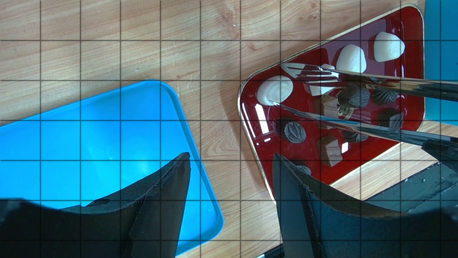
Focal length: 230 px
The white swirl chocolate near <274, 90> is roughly 2.7 centimetres across.
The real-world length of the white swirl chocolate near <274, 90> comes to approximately 4.0 centimetres.
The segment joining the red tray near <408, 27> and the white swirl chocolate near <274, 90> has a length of 18.8 centimetres.
